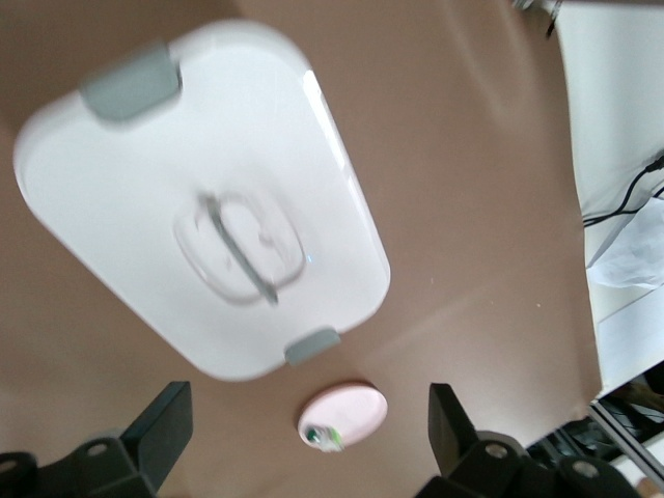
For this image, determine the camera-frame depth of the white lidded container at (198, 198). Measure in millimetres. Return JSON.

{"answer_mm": 328}

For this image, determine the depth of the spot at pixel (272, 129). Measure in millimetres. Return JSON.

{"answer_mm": 314}

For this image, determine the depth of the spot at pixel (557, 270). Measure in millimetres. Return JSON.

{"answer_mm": 774}

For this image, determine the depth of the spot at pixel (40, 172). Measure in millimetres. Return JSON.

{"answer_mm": 282}

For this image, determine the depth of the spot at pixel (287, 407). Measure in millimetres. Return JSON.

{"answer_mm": 752}

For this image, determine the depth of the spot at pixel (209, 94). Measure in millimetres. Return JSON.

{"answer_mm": 288}

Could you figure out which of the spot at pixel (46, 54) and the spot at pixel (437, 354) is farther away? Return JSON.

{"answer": "spot at pixel (437, 354)"}

